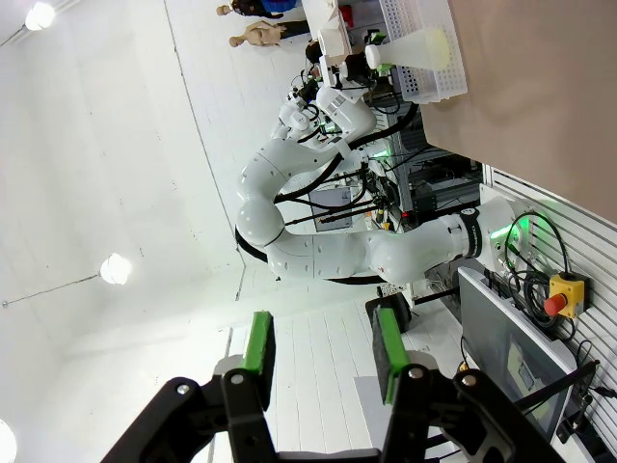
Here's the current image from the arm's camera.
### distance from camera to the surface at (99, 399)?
roughly 2.82 metres

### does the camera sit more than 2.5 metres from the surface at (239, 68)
yes

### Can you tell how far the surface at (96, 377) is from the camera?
roughly 3.16 metres

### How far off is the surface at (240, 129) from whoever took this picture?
roughly 4.76 metres

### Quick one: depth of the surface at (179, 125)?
roughly 4.62 metres

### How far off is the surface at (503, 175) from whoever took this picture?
roughly 0.80 metres

